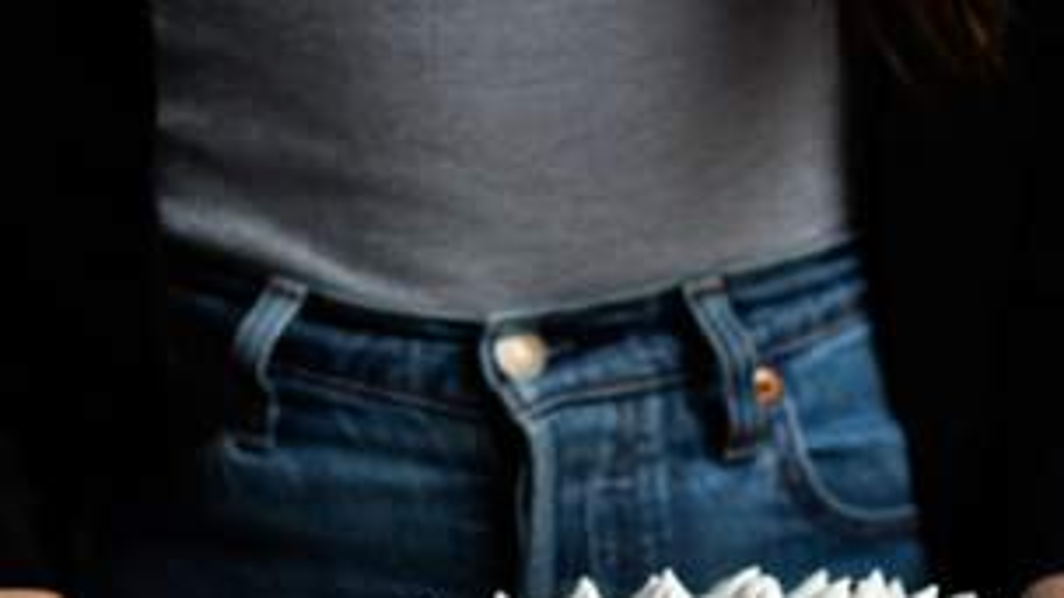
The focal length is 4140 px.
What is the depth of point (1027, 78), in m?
1.344
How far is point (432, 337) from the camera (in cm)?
129.0
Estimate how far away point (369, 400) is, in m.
1.290
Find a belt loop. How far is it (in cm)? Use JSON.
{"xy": [729, 361], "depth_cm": 130.1}
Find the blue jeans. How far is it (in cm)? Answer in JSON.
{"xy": [467, 484], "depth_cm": 130.2}
